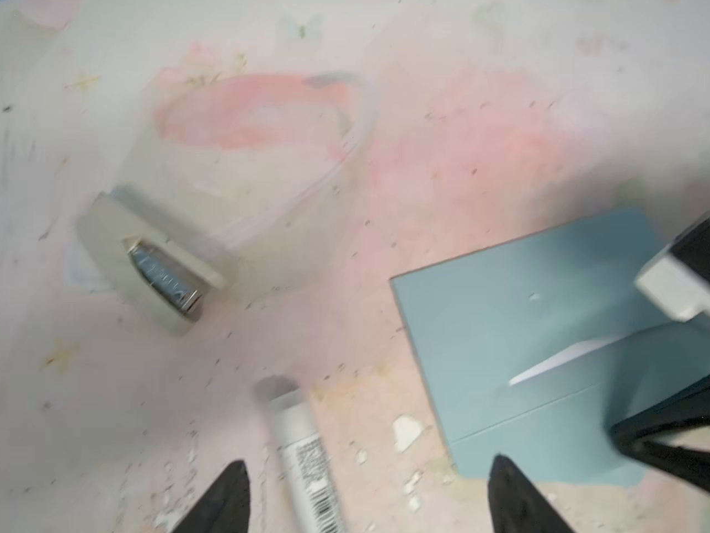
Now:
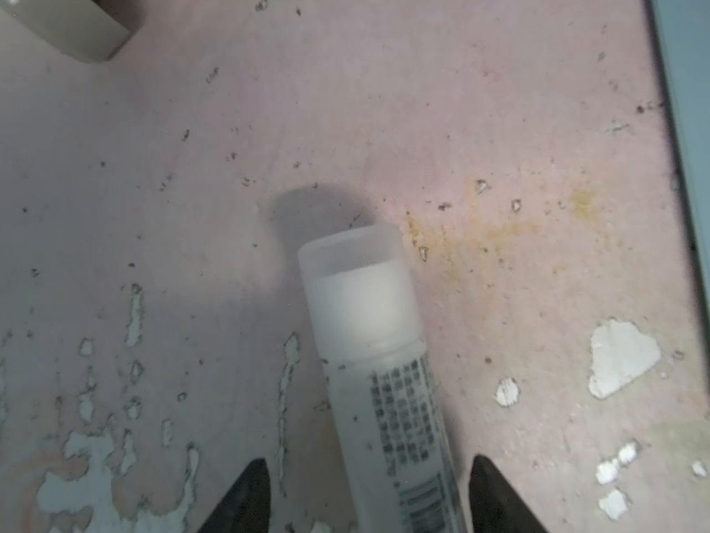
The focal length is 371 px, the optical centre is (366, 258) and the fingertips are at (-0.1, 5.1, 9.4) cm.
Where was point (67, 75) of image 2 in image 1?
[166, 342]
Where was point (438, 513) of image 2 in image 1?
[327, 502]
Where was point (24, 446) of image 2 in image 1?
[133, 525]
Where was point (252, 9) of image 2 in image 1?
[245, 308]
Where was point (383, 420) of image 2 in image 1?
[302, 465]
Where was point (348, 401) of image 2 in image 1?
[289, 460]
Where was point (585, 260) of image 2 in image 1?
[385, 392]
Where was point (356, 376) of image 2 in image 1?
[291, 449]
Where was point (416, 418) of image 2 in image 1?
[316, 463]
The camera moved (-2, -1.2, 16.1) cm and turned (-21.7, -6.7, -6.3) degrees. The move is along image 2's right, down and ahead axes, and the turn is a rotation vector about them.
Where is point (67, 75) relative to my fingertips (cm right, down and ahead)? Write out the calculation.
Same point in image 1: (166, 342)
Lens distortion: small
Corrected for the turn = (166, 342) rotated by (21.7, 6.7, 6.3) degrees = (220, 180)
Shift in x = 220 − 67 = 153 px
Pixels from centre = 220 − 366 = -146 px
Depth = (focal length × move right − pixels from centre × move ahead) ÷ shift = (371 × (-2) − (-146) × 16.1) ÷ 153 = (-742 − (-2350.6)) ÷ 153 = 1608.6 ÷ 153 = 10.5 cm
Right of the camera ≈ -8.5 cm
Down from the camera ≈ -4.9 cm
Offset = (right, down, depth) − fingertips = (-8.5, -4.9, 10.5) − (-0.1, 5.1, 9.4) = (-8.4, -10.0, 1.1) cm
Between the fingers? no
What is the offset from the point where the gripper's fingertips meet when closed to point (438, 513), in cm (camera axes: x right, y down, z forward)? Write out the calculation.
Same point in image 1: (327, 502)
Lens distortion: small, but non-square pixels can throw off triangulation
Depth ≈ 8.0 cm
Right of the camera ≈ 1.6 cm
Down from the camera ≈ 5.1 cm
Offset = (right, down, depth) − fingertips = (1.6, 5.1, 8.0) − (-0.1, 5.1, 9.4) = (1.7, 0.0, -1.4) cm
Between the fingers? yes
